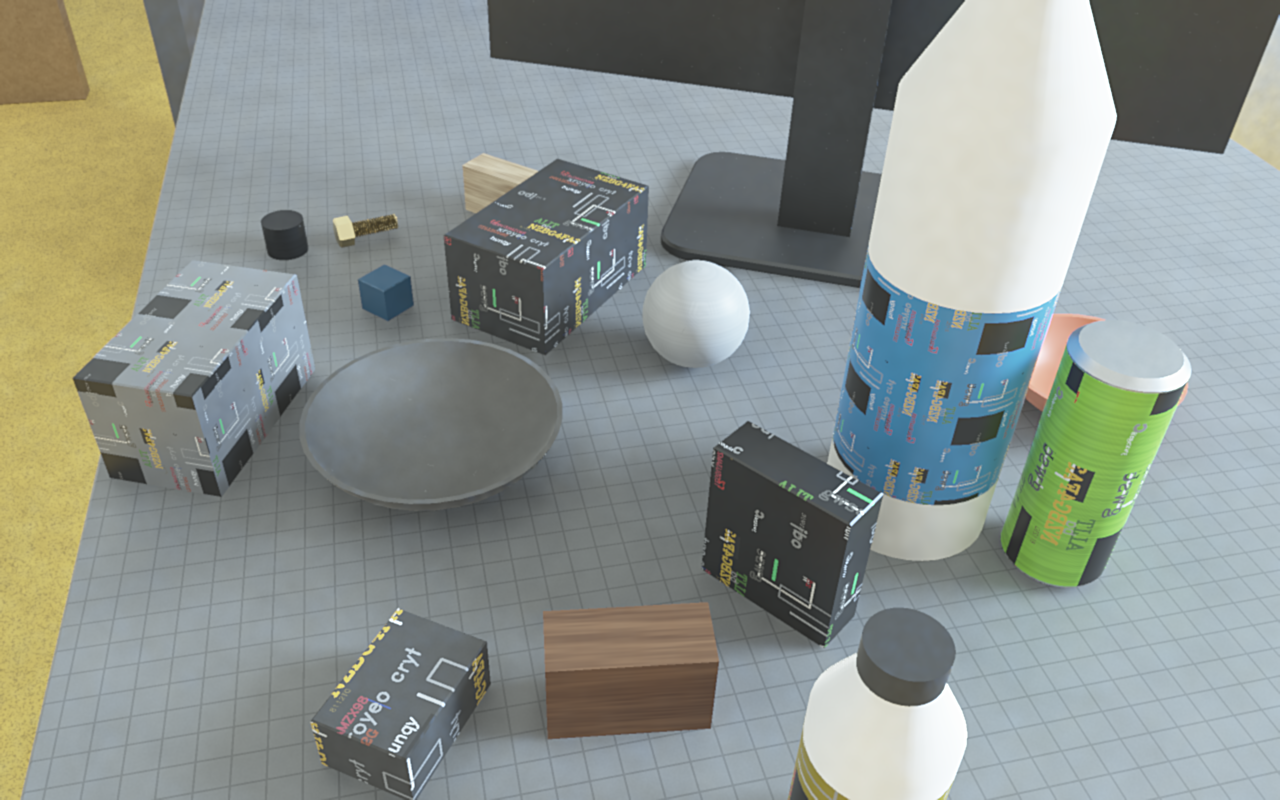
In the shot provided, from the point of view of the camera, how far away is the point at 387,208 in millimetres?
831

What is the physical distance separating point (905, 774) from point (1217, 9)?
558 millimetres

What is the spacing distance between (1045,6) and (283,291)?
1.383 ft

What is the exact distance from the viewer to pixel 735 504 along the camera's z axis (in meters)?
0.504

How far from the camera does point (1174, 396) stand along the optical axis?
0.469 m

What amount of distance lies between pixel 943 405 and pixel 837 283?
28.2 centimetres

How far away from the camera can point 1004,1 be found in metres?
0.408

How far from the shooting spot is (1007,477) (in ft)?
2.003

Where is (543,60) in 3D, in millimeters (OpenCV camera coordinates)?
(-72, -255, 804)

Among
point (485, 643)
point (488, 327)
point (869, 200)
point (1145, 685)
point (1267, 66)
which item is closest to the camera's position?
point (485, 643)

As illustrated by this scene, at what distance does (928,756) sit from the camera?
35.1 centimetres

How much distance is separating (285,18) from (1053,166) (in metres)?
0.961

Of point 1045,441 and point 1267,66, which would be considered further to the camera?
point 1267,66

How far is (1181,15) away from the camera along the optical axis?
2.221ft

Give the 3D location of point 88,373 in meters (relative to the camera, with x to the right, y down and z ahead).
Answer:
(-0.280, -0.013, 0.545)

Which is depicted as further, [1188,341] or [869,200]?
[869,200]

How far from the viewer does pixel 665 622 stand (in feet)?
1.510
